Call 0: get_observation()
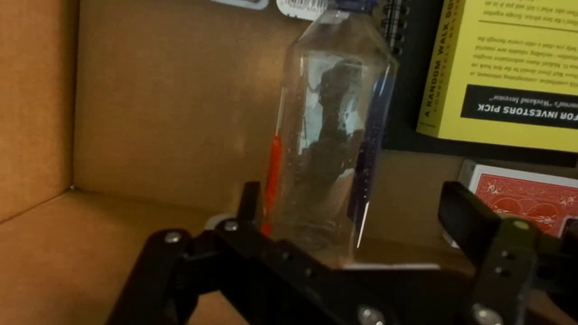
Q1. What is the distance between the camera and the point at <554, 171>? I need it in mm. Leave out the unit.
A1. 237

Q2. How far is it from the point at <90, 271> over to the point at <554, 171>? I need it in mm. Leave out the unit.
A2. 299

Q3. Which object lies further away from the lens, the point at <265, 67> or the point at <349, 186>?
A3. point at <265, 67>

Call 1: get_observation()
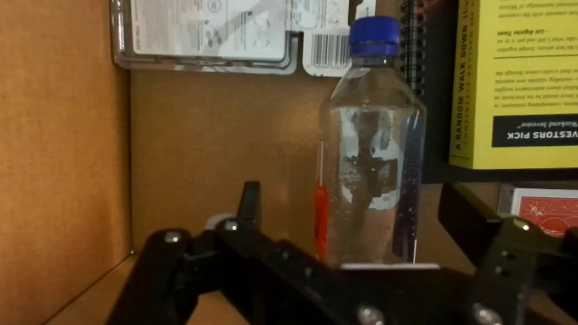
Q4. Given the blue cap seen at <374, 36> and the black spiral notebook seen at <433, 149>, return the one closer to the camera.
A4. blue cap

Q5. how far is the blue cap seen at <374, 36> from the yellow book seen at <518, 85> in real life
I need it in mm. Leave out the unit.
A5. 96

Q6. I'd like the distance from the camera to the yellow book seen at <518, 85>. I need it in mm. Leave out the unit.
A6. 203

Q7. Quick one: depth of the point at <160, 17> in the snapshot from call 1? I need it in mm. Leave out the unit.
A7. 220

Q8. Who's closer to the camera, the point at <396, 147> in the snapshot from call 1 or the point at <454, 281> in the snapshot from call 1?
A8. point at <454, 281> in the snapshot from call 1

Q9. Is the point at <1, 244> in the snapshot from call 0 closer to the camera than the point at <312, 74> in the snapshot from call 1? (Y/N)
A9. Y

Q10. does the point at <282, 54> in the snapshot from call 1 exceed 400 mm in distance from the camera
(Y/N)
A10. N

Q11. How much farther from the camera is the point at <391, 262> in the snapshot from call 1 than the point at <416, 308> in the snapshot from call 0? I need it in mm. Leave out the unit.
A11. 130

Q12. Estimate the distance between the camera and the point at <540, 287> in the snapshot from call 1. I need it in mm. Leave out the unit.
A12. 117

